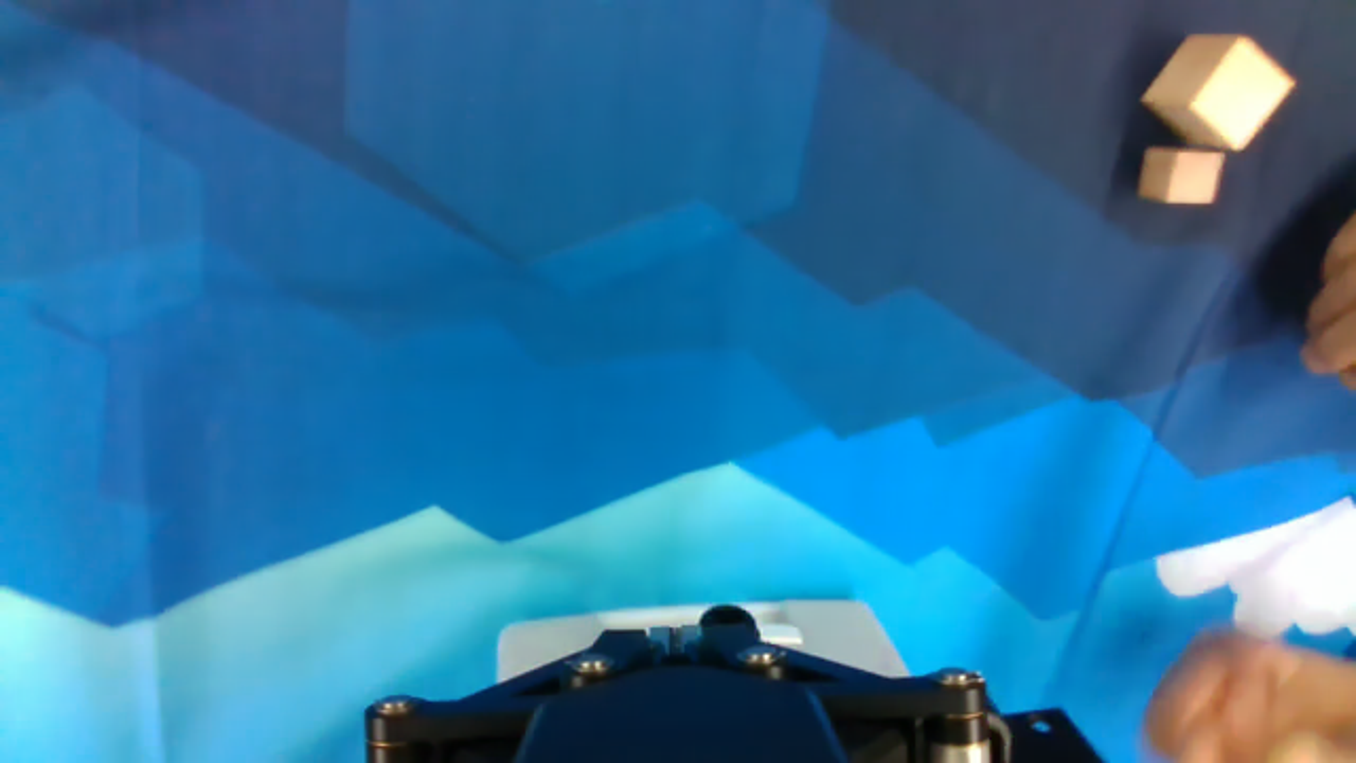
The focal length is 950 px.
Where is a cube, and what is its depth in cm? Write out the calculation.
Position in the image: (1221, 85)
Edges: (1174, 54), (1261, 124)
Size in pixels = sqrt((1261 - 1174)^2 + (124 - 54)^2) = 112 px
Actual size: about 4.3 cm
Depth = focal length * actual size / size in pixels = 950 * 4.3 / 112 = 36.5 cm
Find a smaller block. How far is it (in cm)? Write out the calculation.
Position in the image: (1179, 176)
Edges: (1180, 201), (1183, 148)
Size in pixels = sqrt((1183 - 1180)^2 + (201 - 148)^2) = 53 px
Actual size: about 2.0 cm
Depth = focal length * actual size / size in pixels = 950 * 2.0 / 53 = 35.8 cm
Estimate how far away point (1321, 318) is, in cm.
40.8
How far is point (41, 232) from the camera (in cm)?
33.9
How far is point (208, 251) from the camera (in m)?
0.35
